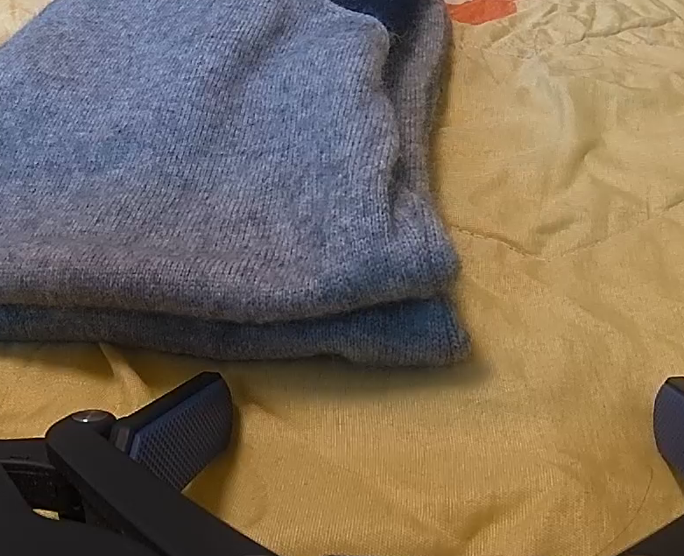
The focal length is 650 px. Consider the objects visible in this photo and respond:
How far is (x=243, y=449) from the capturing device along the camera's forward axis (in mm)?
142

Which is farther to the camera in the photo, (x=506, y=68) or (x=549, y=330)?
(x=506, y=68)

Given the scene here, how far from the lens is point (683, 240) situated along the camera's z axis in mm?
179

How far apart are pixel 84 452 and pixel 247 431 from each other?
6.6 centimetres

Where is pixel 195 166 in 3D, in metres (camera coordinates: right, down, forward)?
(-0.043, -0.031, 0.184)

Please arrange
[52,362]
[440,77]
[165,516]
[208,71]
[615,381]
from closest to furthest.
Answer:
[165,516], [615,381], [52,362], [208,71], [440,77]

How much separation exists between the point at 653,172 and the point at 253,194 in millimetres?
135

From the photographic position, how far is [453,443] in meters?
0.138

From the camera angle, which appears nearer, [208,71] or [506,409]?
[506,409]

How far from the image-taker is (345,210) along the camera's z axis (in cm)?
14.6

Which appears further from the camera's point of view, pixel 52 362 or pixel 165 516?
pixel 52 362

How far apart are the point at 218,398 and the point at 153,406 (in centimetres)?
2.9

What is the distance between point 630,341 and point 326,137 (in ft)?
0.311

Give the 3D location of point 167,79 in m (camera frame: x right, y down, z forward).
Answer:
(-0.058, -0.063, 0.202)

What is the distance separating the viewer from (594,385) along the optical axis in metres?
0.146

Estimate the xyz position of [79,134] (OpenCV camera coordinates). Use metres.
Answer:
(-0.086, -0.044, 0.194)

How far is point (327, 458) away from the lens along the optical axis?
0.455 ft

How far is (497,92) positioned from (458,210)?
0.271ft

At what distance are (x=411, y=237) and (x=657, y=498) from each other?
0.255 ft

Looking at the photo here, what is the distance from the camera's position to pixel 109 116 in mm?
197

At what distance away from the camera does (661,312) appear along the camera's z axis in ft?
0.525

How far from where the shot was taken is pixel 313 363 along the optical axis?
0.517 ft

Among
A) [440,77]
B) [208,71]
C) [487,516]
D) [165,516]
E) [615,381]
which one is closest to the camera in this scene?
[165,516]
